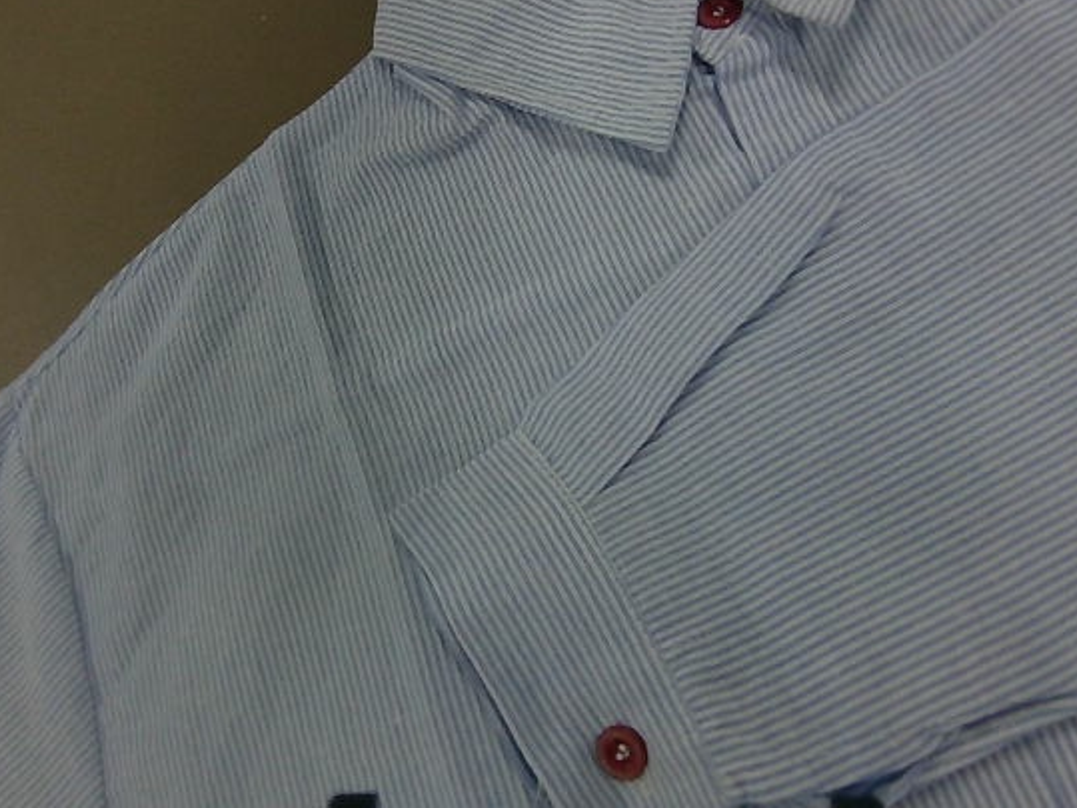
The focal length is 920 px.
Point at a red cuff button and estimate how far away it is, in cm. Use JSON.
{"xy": [620, 747], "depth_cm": 22.5}
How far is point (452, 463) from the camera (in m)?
0.264
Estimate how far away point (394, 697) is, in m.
0.250
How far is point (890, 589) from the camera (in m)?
0.214
